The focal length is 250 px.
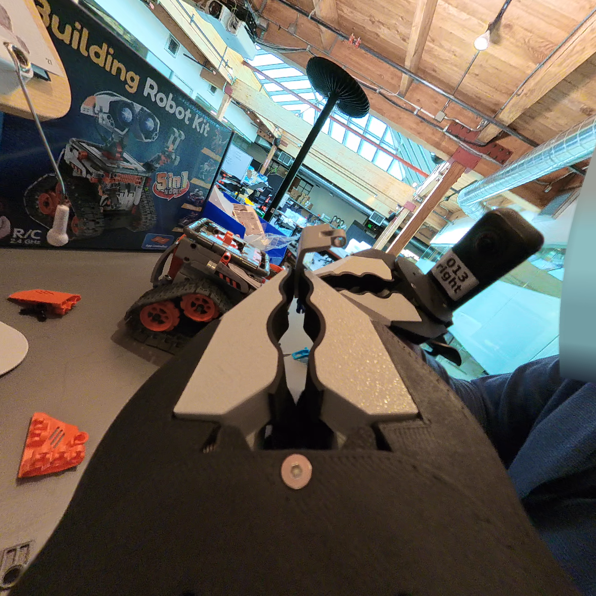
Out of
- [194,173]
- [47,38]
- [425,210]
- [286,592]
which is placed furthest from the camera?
[425,210]

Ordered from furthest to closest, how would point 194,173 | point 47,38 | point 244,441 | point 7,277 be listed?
1. point 194,173
2. point 7,277
3. point 47,38
4. point 244,441

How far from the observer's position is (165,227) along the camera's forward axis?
399 millimetres

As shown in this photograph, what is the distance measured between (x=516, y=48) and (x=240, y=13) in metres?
3.271

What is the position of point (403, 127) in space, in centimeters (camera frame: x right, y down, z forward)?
(151.4, -245.8, 360.3)

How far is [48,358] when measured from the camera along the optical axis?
0.189 m

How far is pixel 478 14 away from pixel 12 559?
3829 mm

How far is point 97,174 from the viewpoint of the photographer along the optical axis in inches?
10.98

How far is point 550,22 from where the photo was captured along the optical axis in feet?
6.489

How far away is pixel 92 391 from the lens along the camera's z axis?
0.613 ft

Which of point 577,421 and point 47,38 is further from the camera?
point 577,421

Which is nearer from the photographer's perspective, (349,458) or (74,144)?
(349,458)

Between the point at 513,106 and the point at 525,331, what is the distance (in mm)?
2366

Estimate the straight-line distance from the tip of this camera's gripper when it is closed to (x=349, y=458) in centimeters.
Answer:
11.2

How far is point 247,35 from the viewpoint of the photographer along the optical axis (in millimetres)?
3353

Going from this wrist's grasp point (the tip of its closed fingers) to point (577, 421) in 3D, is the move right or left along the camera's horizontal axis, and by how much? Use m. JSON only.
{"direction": "right", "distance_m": 0.258}

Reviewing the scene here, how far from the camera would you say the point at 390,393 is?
0.224 feet

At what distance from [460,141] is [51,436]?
4.443 m

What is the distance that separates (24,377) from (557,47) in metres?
3.618

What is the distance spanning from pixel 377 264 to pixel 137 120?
1.017 feet

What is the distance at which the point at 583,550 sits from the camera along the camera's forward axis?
0.172 metres

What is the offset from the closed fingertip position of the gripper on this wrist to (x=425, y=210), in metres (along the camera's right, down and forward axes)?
(1.908, -1.292, 3.603)

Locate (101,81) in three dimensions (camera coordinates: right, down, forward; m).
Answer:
(-0.188, -0.207, 0.239)

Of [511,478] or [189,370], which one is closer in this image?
[189,370]

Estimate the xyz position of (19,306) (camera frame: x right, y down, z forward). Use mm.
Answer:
(-234, 7, 210)

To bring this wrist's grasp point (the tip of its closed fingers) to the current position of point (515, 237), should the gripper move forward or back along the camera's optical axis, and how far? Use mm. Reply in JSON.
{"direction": "forward", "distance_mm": 28}

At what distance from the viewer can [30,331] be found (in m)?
0.198
